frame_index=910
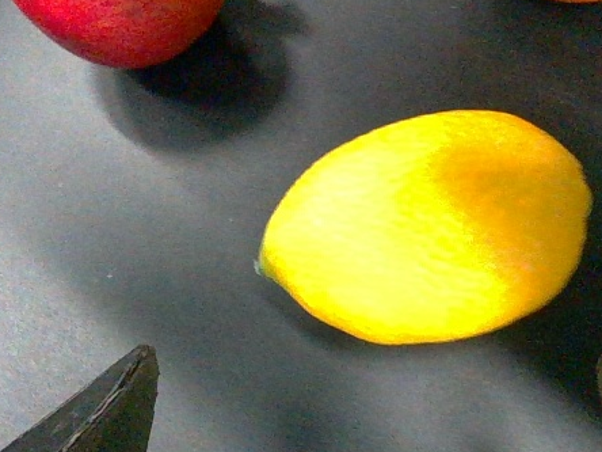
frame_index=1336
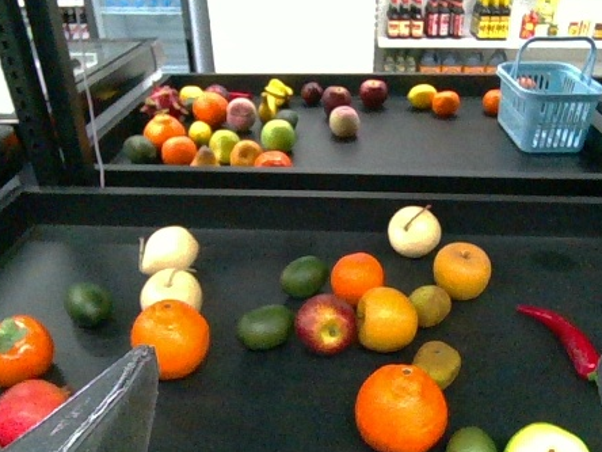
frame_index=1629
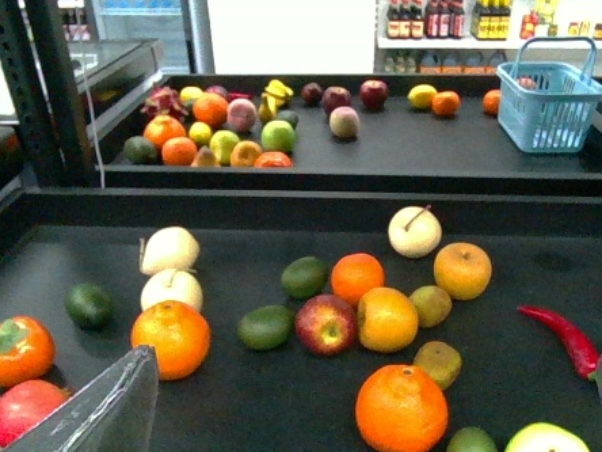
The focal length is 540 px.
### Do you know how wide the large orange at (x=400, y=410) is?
Around 95 millimeters.

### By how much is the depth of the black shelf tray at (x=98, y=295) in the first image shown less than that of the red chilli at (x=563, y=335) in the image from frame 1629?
528 millimeters.

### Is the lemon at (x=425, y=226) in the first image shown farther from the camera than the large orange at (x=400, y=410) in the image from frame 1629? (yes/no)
No.

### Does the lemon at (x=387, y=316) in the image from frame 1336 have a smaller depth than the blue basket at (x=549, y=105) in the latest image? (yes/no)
Yes.

